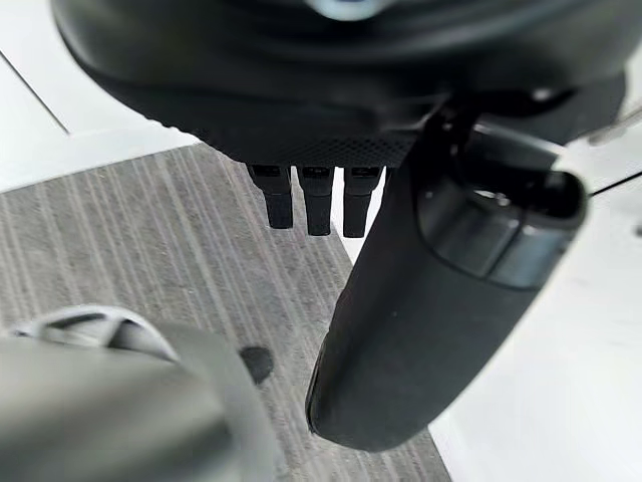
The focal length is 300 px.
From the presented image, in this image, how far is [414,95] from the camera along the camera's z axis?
49mm

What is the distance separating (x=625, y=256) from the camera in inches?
8.23

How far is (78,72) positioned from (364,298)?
1.674 ft

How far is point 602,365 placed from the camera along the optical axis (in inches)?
9.88

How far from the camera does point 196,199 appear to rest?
60.2cm

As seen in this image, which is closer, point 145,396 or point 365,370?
point 365,370

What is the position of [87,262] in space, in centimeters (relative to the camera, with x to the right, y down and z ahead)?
(-44.0, 1.2, 52.8)

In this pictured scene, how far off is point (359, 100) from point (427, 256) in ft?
0.095

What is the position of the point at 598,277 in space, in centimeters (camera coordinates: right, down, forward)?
(20.5, 1.7, 23.1)

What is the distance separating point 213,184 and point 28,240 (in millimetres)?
325

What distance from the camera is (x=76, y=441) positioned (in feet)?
0.303

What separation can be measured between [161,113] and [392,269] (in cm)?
5.5

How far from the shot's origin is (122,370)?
0.114 metres

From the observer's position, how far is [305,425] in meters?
0.553

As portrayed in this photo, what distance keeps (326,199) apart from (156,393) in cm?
10.2

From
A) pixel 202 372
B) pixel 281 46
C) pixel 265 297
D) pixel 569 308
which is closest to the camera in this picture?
pixel 281 46

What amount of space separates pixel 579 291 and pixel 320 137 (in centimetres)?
28.1

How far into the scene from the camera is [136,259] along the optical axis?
1.804 feet

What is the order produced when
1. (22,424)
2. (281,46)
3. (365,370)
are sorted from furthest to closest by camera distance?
1. (22,424)
2. (365,370)
3. (281,46)

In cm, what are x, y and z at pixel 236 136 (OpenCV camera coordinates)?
(-2.2, -2.7, 6.8)

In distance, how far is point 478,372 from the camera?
0.064 meters

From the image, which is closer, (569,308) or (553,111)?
(553,111)

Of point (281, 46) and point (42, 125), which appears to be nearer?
point (281, 46)
